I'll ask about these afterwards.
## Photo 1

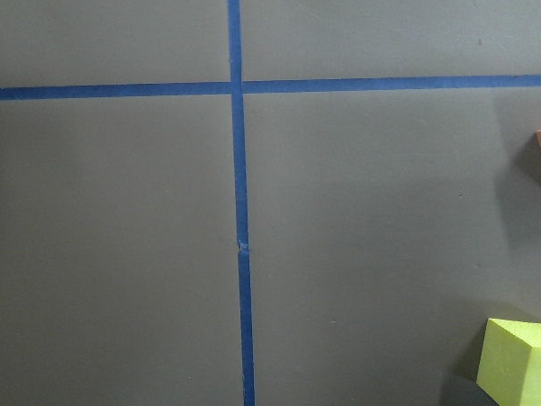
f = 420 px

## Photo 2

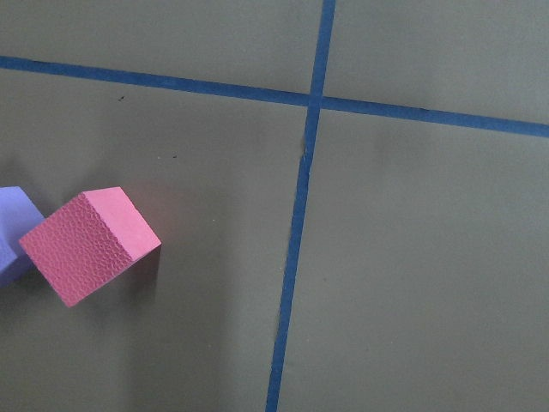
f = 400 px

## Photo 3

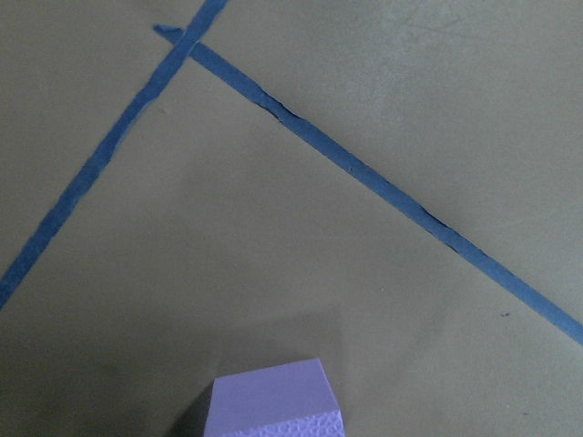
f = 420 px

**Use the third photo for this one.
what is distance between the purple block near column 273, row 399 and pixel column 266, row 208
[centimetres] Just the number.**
9.2

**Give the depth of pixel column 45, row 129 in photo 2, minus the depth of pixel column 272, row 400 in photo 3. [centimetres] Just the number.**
14.3

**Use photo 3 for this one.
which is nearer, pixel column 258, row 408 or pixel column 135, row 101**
pixel column 258, row 408

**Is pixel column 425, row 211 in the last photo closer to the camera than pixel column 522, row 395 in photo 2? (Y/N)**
Y

